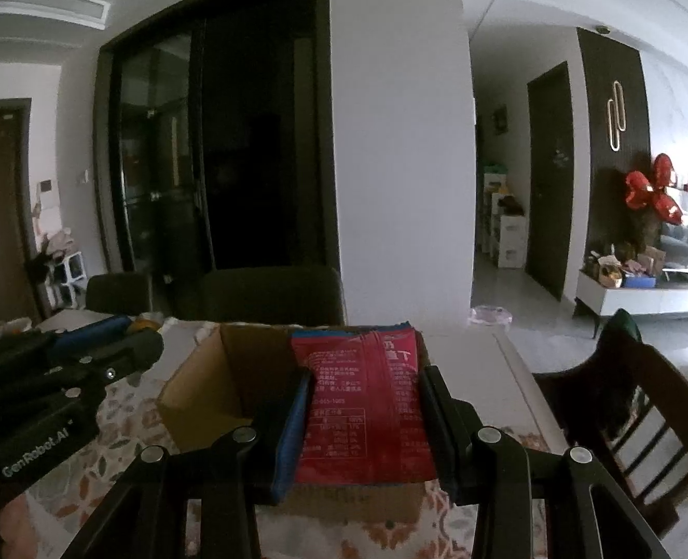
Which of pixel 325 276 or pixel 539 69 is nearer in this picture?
pixel 325 276

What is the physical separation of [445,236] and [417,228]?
126 mm

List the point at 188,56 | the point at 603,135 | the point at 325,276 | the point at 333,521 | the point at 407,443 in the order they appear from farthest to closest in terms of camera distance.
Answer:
the point at 603,135, the point at 188,56, the point at 325,276, the point at 333,521, the point at 407,443

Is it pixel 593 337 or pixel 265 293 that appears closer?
pixel 265 293

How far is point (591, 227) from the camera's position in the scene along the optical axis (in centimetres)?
180.3

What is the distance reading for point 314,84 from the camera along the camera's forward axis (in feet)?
4.201

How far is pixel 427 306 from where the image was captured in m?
1.437

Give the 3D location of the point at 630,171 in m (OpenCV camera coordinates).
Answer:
(2.101, -0.832, 1.553)

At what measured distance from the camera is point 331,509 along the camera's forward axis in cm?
24.2

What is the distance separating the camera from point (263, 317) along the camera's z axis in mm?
721

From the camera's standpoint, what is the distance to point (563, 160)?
6.968ft

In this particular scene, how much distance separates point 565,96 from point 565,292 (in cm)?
166.9

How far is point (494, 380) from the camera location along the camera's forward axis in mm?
440

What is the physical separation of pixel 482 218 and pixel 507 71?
1.801 m

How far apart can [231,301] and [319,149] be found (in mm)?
898

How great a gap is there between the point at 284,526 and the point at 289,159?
1499 mm

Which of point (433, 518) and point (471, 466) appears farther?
point (433, 518)

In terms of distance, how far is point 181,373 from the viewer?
0.268 metres

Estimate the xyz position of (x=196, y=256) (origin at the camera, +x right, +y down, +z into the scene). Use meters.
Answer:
(-0.830, -0.133, 1.669)

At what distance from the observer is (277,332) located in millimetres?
342

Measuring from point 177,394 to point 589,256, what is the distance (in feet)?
8.339

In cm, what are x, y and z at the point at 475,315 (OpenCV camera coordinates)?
(73.1, 20.0, 167.9)

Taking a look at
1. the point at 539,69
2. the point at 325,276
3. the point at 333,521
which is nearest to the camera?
the point at 333,521
